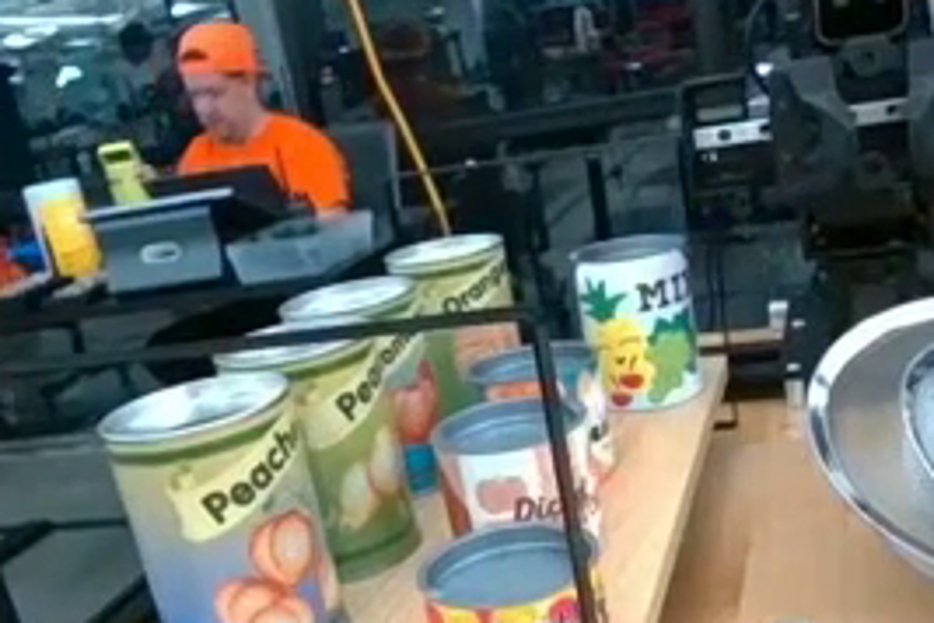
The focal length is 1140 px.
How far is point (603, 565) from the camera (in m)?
0.456
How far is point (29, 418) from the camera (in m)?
4.055
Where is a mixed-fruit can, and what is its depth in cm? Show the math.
Pixel: (498, 586)
Edges: (429, 617), (576, 585)
Span in pixels = √((576 - 429)² + (617 - 585)²) = 150 px
True span ≈ 5.0 cm
Depth = focal length × true span / span in pixels = 1140 × 5.0 / 150 = 38.0 cm
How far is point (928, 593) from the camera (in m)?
0.486
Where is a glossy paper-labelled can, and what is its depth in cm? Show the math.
Pixel: (204, 442)
Edges: (141, 555), (317, 511)
Span in pixels = √((317 - 141)² + (555 - 511)²) = 181 px
True span ≈ 6.2 cm
Depth = focal length × true span / span in pixels = 1140 × 6.2 / 181 = 39.0 cm
